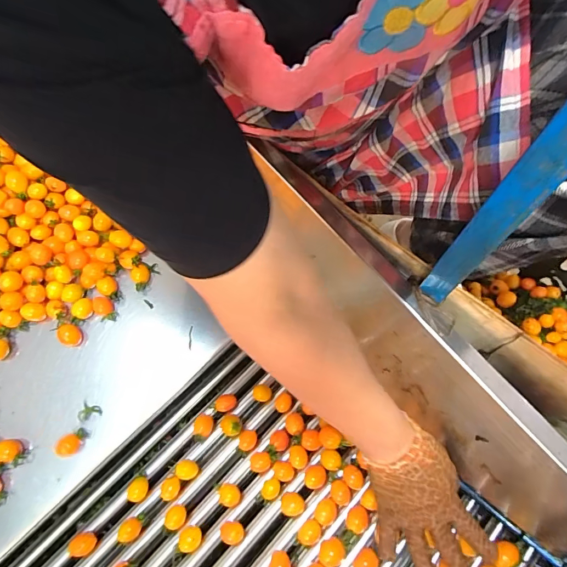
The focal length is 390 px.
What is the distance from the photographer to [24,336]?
0.534 m

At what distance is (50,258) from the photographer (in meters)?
0.538

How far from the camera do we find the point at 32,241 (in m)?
0.543

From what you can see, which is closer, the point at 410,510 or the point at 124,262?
the point at 410,510

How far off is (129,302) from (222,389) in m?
0.186

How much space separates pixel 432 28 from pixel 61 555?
66.1 cm

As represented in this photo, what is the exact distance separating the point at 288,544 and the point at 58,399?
0.342 meters

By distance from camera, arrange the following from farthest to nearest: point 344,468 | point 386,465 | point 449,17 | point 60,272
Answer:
point 60,272 → point 344,468 → point 386,465 → point 449,17

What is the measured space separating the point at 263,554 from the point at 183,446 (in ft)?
0.579

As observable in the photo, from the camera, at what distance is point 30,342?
535 mm

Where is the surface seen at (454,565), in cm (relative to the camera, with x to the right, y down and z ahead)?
(15.4, 25.3, 35.0)

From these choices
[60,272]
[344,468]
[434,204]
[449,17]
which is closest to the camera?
[449,17]

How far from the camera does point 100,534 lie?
0.508 m

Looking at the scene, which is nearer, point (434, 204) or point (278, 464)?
point (434, 204)

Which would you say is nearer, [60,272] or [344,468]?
[344,468]

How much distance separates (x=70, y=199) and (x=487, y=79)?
1.742ft

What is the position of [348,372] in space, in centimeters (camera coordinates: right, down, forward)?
(4.8, 6.5, 28.4)

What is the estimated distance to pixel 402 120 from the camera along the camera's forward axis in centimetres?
38.0

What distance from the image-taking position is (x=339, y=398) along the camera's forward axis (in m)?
0.280

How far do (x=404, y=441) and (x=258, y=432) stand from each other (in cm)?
25.0

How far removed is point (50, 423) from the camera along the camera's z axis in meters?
0.509

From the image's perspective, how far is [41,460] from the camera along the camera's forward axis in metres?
0.497

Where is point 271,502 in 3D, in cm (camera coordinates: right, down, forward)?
(-1.5, 26.4, 47.4)
